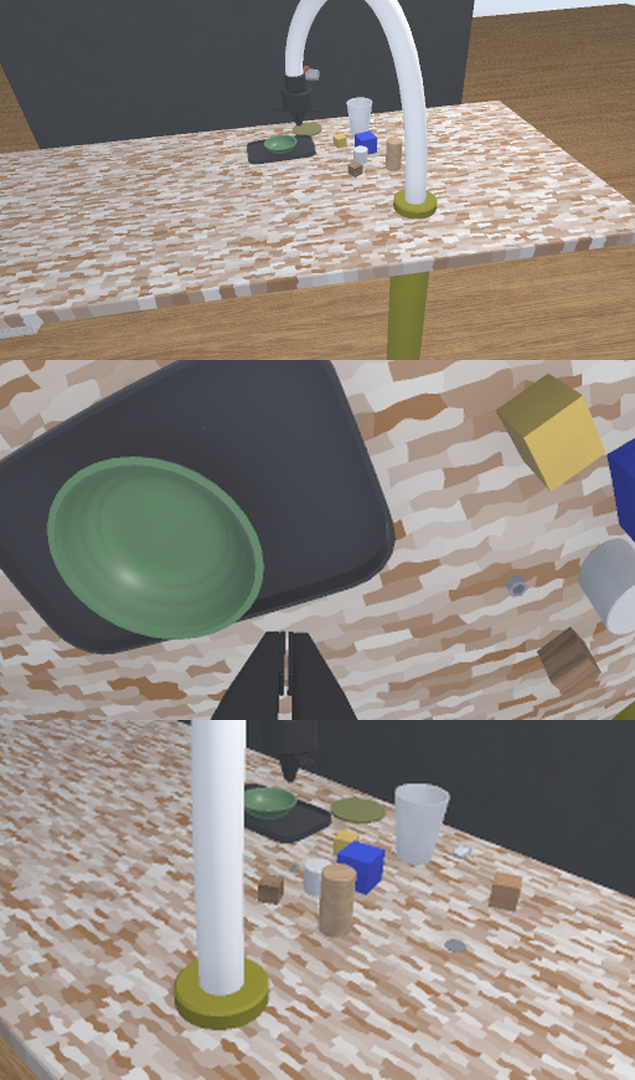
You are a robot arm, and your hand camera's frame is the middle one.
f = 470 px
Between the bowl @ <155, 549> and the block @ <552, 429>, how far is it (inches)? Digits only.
6.4

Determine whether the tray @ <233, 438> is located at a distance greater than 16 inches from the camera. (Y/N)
N

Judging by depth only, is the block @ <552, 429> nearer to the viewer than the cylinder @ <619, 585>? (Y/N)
Y

